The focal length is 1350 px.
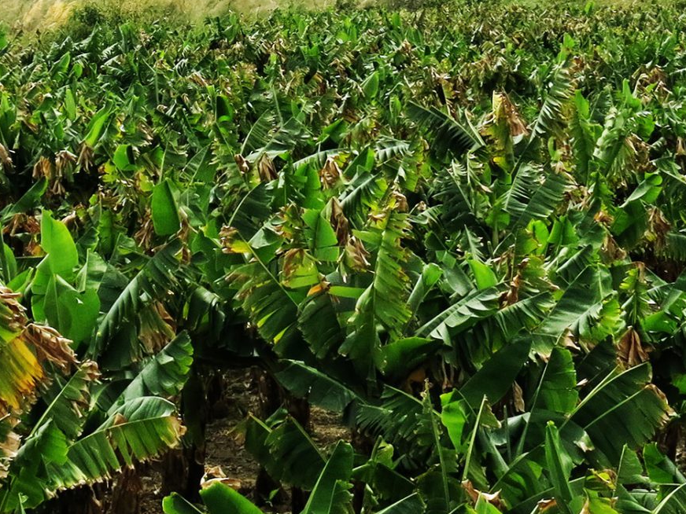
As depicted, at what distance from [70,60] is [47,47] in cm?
411

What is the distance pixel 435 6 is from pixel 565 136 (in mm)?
24181

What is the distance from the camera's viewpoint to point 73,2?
38.2m

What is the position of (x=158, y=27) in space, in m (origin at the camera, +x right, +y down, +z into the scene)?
(-3.73, -4.63, 26.86)

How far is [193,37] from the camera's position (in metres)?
24.9

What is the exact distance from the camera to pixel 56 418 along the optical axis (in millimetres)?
5303

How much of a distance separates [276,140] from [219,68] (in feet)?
24.2

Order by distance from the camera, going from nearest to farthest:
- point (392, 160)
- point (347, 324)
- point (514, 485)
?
1. point (514, 485)
2. point (347, 324)
3. point (392, 160)

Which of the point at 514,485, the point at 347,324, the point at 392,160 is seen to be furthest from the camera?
the point at 392,160

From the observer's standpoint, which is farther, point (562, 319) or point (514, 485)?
point (562, 319)

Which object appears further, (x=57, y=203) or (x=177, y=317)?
(x=57, y=203)

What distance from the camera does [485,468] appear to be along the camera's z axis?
5859 millimetres

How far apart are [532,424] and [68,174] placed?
21.6ft

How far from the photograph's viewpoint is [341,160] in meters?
11.2

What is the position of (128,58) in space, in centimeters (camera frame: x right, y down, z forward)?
(-320, -296, 1982)

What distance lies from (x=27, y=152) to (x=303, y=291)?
6727mm

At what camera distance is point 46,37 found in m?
26.9

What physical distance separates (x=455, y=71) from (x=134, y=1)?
62.9 feet

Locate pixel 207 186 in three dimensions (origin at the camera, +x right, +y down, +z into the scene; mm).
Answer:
(-989, -512, 9722)

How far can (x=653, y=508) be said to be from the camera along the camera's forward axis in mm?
5294

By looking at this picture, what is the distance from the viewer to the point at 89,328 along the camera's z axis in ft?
21.3

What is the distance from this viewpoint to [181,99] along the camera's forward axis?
15.6 metres

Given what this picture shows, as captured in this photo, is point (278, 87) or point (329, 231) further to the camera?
point (278, 87)
